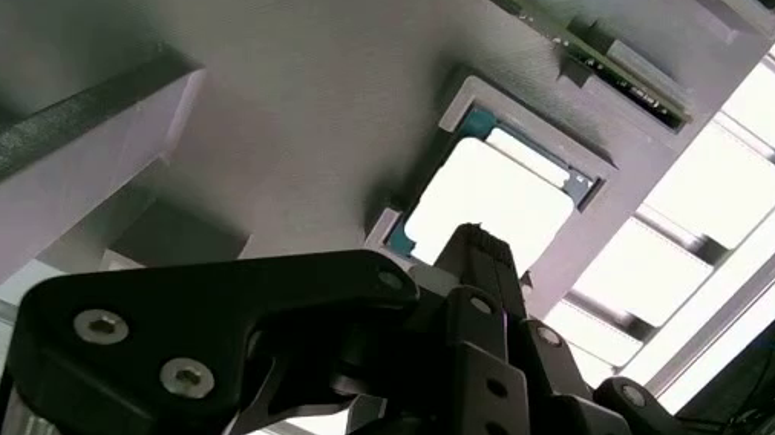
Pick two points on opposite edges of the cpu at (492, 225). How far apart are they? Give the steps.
Actual size: about 4.3 cm
Endpoints: (428, 185), (540, 255)
Apparent size = sqrt((540 - 428)^2 + (255 - 185)^2) = 132 px
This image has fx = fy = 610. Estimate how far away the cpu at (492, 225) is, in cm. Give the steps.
Distance = focal length * actual size / apparent size = 610 * 4.3 / 132 = 19.9 cm
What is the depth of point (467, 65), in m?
0.18
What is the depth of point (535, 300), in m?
0.22
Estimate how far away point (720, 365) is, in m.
0.25
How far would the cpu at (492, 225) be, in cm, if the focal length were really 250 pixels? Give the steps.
Distance = focal length * actual size / apparent size = 250 * 4.3 / 132 = 8.1 cm
